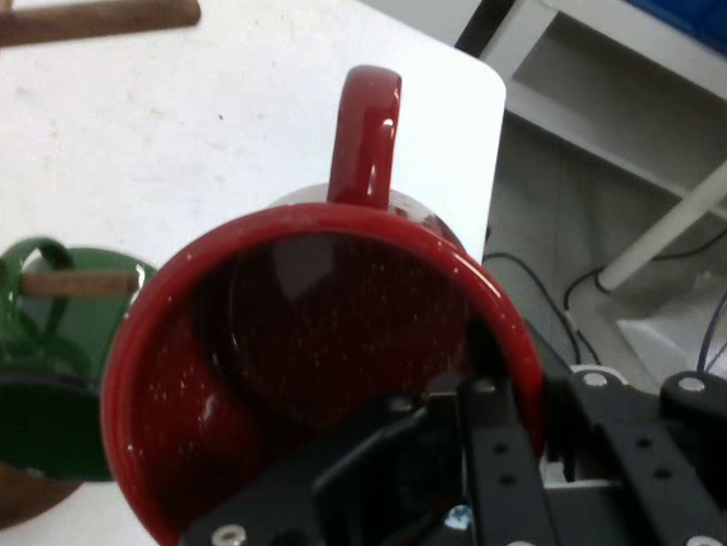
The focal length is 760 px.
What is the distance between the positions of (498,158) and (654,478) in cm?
144.7

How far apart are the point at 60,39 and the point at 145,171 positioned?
326 mm

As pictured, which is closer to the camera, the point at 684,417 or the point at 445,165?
the point at 684,417

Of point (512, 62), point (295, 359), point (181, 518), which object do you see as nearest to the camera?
point (181, 518)

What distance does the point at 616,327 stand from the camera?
4.585 ft

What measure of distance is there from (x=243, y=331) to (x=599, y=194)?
4.826 ft

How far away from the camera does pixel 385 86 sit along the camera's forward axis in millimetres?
181

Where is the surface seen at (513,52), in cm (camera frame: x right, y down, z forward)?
(23.1, -34.0, 118.1)

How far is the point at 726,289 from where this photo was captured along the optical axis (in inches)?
57.46

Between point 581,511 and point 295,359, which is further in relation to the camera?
point 295,359

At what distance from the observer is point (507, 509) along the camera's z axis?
0.104 m

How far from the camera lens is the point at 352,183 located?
171 millimetres

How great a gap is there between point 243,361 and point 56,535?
231 mm

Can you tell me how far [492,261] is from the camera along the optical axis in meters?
1.366

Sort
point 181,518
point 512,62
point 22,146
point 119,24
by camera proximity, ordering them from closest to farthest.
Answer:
point 181,518 < point 119,24 < point 22,146 < point 512,62

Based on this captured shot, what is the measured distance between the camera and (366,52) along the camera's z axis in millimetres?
670

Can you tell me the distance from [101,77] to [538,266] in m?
1.007

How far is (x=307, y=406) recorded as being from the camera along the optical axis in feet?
0.737

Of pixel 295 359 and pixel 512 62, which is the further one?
pixel 512 62

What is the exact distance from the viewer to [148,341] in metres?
0.163

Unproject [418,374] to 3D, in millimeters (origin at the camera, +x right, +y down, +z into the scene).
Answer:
(16, 29, 219)

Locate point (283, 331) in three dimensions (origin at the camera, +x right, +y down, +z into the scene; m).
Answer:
(-0.023, 0.017, 0.221)

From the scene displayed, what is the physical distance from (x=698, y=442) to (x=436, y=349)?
0.284ft
